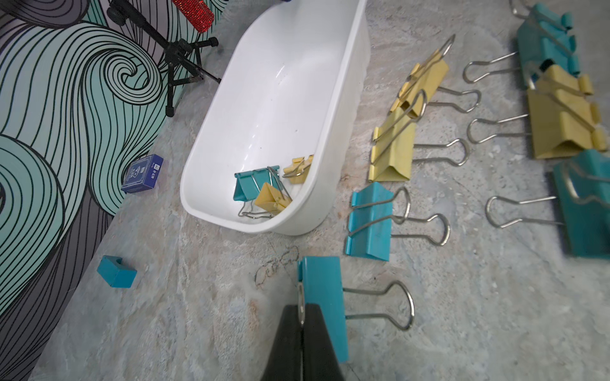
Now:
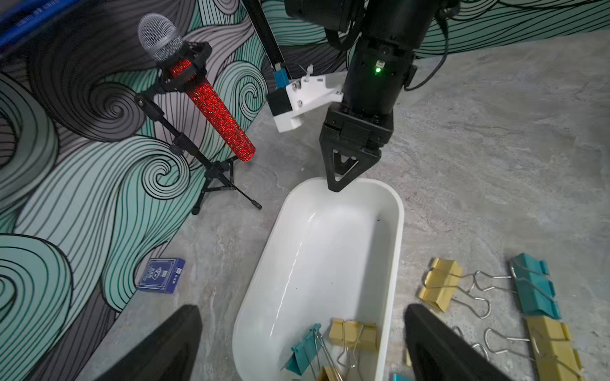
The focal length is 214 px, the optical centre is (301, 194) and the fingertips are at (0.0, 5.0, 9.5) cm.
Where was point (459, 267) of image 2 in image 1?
[446, 67]
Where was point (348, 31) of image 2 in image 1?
out of view
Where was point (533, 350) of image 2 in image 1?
[530, 122]
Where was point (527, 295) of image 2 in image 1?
[532, 42]
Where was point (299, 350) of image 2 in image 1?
[244, 177]
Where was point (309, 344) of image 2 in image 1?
[261, 176]
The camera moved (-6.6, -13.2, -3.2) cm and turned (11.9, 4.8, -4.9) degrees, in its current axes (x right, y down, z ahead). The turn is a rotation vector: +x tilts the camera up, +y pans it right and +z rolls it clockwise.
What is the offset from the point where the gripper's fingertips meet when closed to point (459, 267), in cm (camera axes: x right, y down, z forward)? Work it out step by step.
Match in image 1: (446, 67)
Lens distortion: small
With the camera's turn undone = (446, 67) rotated by (-11.9, -4.8, 4.9) degrees = (418, 136)
Disparity in y = 136 - 267 = -131 px
Pixels from centre = 136 - 194 = -58 px
Depth = (focal length · move down - pixels from centre · move ahead) / disparity = (214 · (-13.2) - (-58) · (-3.2)) / (-131) = (-2824.8 - 185.6) / (-131) = -3010.4 / (-131) = 23.0 cm
Right of the camera ≈ 17.1 cm
Down from the camera ≈ 7.4 cm
Offset = (right, down, depth) - fingertips = (17.1, 7.4, 23.0) - (0.0, 5.0, 9.5) = (17.1, 2.4, 13.5) cm
Is that point where the fingertips would close? no
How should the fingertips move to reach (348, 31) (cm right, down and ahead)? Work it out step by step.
Match in image 1: out of view, so can't triangulate
Depth by eye ≈ 20.4 cm
Right of the camera ≈ 4.5 cm
Down from the camera ≈ -14.6 cm
Offset = (right, down, depth) - fingertips = (4.5, -14.6, 20.4) - (0.0, 5.0, 9.5) = (4.5, -19.6, 10.9) cm
Is that point where the fingertips would close? no
